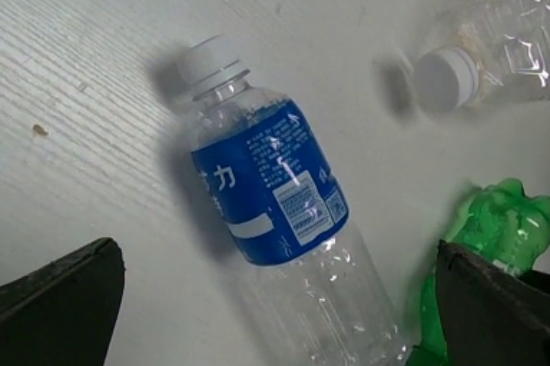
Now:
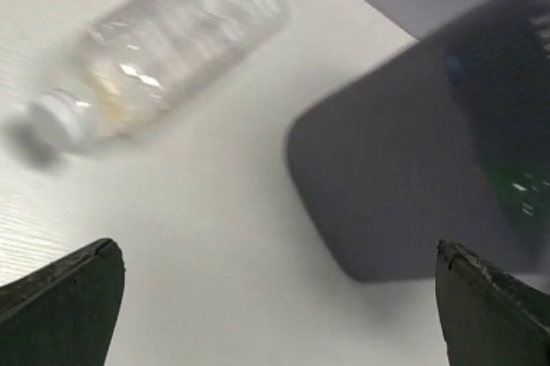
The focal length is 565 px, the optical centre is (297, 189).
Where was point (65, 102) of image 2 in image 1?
[467, 63]
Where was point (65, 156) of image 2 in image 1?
[417, 110]
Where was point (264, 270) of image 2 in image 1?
hidden
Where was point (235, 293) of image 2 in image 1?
hidden
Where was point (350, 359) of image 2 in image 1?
out of view
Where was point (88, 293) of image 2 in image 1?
on the gripper
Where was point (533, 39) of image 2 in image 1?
out of view
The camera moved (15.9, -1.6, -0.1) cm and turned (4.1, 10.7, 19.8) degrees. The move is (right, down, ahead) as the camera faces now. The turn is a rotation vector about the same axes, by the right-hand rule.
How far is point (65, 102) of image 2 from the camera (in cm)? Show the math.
Same point in image 1: (467, 63)
Lens distortion: small
Without the rotation = (467, 63) rotated by (-4.1, -10.7, -19.8) degrees = (314, 77)
Shift in x = 314 − 65 = 249 px
Pixels from centre = 314 − 297 = 17 px
Depth = (focal length × move right − pixels from centre × move ahead) ÷ shift = (565 × 15.9 − 17 × (-0.1)) ÷ 249 = (8983.5 − (-1.7)) ÷ 249 = 8985.2 ÷ 249 = 36.1 cm
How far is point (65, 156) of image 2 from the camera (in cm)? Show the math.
Same point in image 1: (417, 110)
Lens distortion: small
Without the rotation = (417, 110) rotated by (-4.1, -10.7, -19.8) degrees = (285, 134)
Shift in x = 285 − 65 = 220 px
Pixels from centre = 285 − 297 = -12 px
Depth = (focal length × move right − pixels from centre × move ahead) ÷ shift = (565 × 15.9 − (-12) × (-0.1)) ÷ 220 = (8983.5 − 1.2) ÷ 220 = 8982.3 ÷ 220 = 40.8 cm
